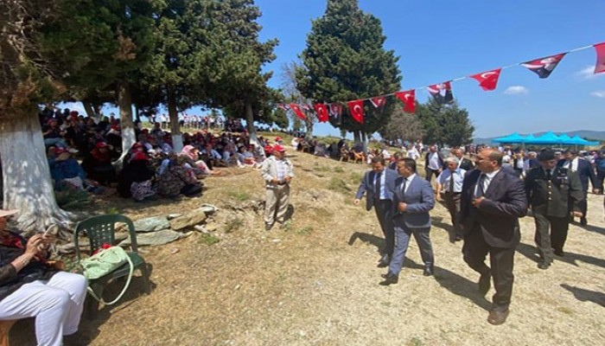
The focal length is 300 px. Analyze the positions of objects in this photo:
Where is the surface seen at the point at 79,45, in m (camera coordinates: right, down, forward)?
(-3.45, -1.97, 4.55)

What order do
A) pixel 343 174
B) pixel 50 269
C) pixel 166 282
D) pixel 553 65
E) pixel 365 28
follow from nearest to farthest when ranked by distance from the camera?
pixel 50 269
pixel 166 282
pixel 553 65
pixel 343 174
pixel 365 28

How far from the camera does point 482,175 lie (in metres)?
3.52

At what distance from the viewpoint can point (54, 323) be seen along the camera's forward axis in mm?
2656

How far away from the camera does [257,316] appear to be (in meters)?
3.54

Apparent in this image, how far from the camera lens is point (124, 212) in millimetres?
5746

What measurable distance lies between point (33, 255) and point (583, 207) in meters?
10.0

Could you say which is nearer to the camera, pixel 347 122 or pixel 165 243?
pixel 165 243

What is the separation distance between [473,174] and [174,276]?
4.37 meters

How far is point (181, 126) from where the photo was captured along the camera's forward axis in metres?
31.4

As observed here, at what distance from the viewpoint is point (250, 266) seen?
4.80 m

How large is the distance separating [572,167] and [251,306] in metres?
8.73

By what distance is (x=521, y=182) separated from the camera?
10.3ft

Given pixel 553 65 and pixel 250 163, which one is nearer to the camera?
pixel 553 65

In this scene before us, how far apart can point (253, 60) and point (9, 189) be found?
9537mm

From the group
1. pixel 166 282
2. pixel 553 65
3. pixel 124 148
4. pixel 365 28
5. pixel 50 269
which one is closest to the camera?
pixel 50 269

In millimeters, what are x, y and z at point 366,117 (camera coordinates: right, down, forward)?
(3924, -3397, 17984)

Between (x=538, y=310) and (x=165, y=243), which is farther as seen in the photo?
(x=165, y=243)

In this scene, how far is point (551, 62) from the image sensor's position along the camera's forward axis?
6723mm

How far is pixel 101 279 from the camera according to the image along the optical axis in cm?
337

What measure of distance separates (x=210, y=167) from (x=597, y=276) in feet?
31.8

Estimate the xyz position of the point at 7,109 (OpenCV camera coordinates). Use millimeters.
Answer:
(-4180, -900, 4180)

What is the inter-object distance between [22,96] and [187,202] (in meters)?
3.26
